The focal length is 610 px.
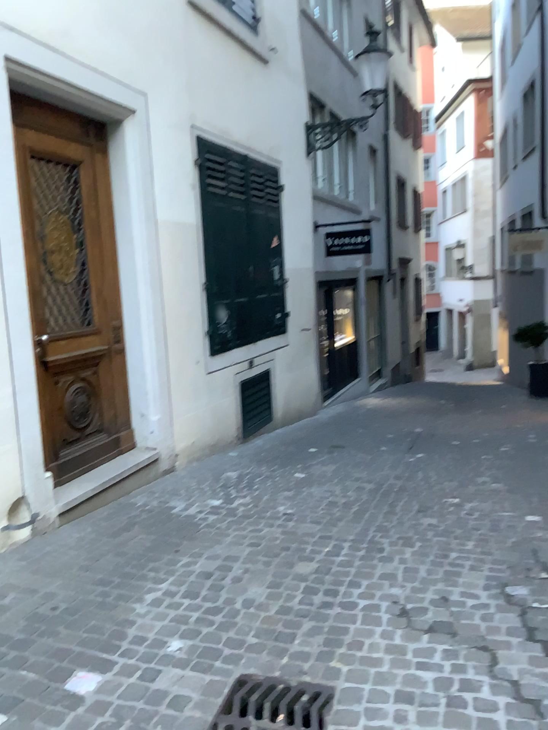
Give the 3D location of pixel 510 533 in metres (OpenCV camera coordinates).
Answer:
(1.35, 1.00, 3.45)

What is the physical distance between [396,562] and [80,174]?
3276 millimetres

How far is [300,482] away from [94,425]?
1.59 m

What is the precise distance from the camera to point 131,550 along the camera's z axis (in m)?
3.31

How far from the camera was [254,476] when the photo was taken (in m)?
4.82

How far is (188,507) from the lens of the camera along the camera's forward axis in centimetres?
404

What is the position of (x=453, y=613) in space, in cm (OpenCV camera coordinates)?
(76, 107, 255)

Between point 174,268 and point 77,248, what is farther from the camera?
point 174,268

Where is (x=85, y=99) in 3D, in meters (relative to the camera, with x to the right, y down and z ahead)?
(-1.24, -1.71, 4.04)

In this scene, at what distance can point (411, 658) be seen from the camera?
2254mm

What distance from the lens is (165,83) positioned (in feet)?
15.7

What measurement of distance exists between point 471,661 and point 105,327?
337cm

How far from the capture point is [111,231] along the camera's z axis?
4.67 meters

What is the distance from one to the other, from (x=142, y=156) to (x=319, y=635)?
3.67 meters

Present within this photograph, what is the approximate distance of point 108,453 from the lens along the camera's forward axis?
180 inches

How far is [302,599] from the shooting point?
2.75m

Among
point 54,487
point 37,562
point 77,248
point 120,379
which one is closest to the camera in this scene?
point 37,562

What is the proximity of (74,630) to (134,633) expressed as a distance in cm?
26

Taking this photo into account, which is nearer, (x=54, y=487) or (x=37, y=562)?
(x=37, y=562)

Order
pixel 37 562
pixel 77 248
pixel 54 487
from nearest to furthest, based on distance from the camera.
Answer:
1. pixel 37 562
2. pixel 54 487
3. pixel 77 248

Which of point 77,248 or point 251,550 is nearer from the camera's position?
point 251,550

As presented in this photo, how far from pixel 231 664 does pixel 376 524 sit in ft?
5.16

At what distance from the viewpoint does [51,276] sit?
3998 mm
